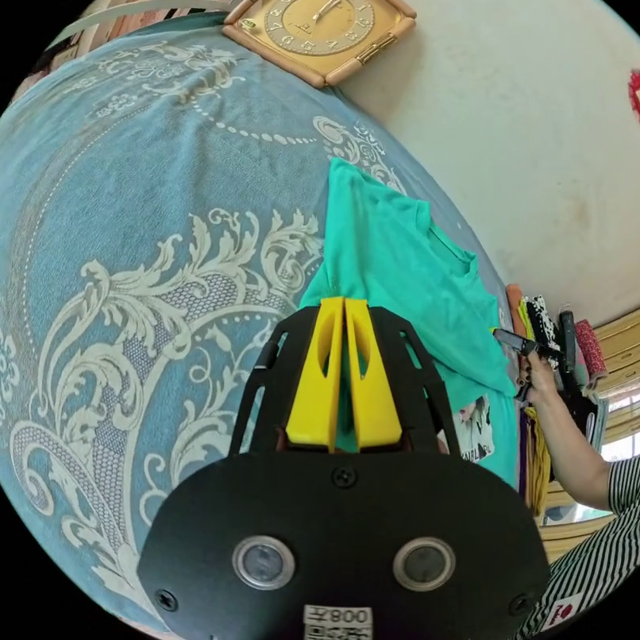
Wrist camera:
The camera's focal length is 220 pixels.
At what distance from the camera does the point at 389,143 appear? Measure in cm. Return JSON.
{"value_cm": 59.0}

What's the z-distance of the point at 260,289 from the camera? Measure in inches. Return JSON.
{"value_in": 8.5}

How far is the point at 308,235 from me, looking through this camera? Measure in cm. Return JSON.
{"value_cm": 27.2}

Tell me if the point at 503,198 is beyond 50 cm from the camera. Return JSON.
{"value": true}

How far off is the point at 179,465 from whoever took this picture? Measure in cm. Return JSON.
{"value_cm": 12.9}

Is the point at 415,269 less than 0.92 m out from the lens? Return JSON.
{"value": true}

